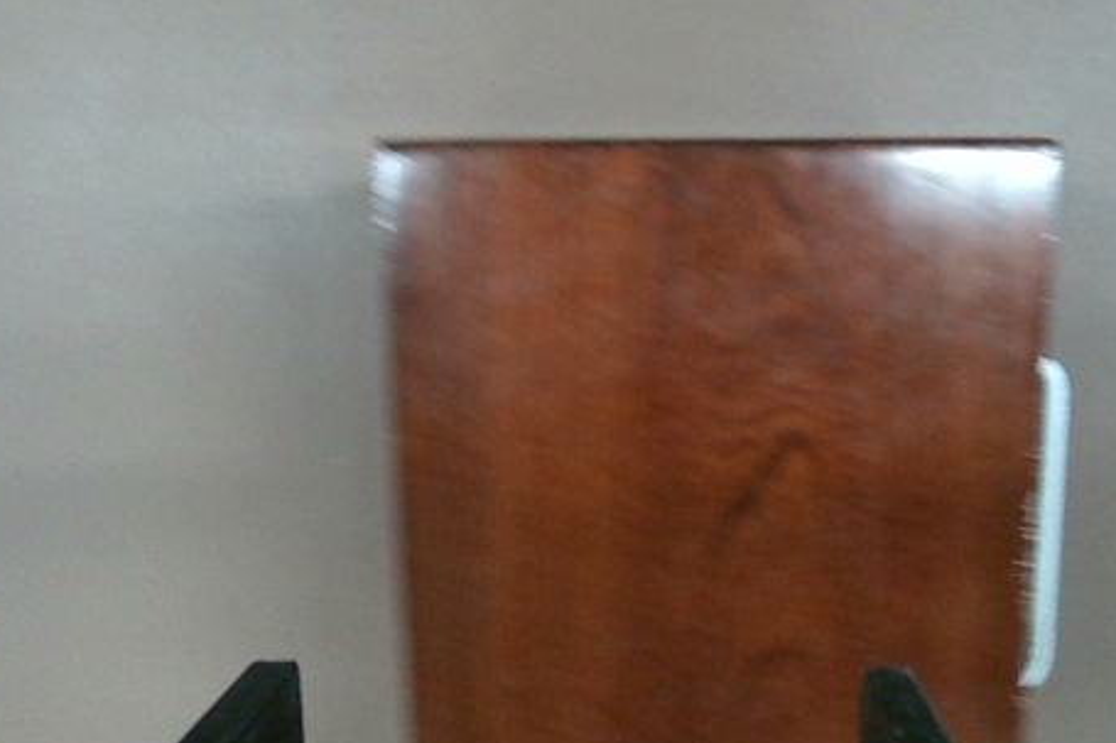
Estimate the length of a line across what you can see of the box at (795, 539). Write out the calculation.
Actual size ≈ 25.2 cm
Opposite edges: (401, 539), (1031, 539)
Apparent size = 1031 - 401 = 630 px
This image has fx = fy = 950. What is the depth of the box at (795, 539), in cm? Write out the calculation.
Distance = focal length · actual size / apparent size = 950 · 25.2 / 630 = 38.0 cm
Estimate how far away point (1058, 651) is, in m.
0.628
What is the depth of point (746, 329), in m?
0.366
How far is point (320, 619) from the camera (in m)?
0.598
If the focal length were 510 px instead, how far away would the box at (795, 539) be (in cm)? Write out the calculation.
Distance = focal length · actual size / apparent size = 510 · 25.2 / 630 = 20.4 cm
